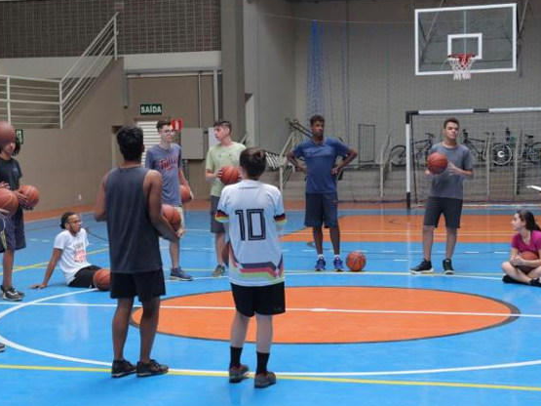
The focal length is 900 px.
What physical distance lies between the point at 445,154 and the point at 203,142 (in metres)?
14.3

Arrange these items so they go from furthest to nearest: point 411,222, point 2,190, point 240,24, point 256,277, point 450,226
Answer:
point 240,24
point 411,222
point 450,226
point 2,190
point 256,277

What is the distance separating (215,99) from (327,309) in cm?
1614

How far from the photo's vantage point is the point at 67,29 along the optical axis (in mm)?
25315

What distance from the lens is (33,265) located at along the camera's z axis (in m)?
12.5

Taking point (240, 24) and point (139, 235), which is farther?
point (240, 24)

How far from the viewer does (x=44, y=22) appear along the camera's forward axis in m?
25.5

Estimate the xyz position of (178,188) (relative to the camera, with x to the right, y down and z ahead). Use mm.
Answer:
(-1117, -172, 10929)

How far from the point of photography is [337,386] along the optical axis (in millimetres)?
6128

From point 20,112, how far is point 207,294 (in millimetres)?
14284

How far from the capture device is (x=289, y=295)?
979 centimetres

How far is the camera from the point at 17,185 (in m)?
9.79

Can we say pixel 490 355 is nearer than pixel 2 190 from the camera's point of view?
Yes

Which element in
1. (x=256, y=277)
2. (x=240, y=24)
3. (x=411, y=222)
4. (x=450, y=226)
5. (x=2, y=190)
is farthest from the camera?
(x=240, y=24)

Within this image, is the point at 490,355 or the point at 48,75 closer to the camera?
the point at 490,355

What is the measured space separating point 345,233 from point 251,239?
9995 mm

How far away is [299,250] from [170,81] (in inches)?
479

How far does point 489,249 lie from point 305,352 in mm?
7103

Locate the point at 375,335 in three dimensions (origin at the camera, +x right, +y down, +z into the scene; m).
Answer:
(0.90, 1.13, 7.69)

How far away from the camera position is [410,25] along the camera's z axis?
26744mm

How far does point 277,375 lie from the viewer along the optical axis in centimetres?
645

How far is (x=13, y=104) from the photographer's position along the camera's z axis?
2294cm

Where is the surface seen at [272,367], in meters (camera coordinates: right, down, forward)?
(0.01, 1.22, 6.67)
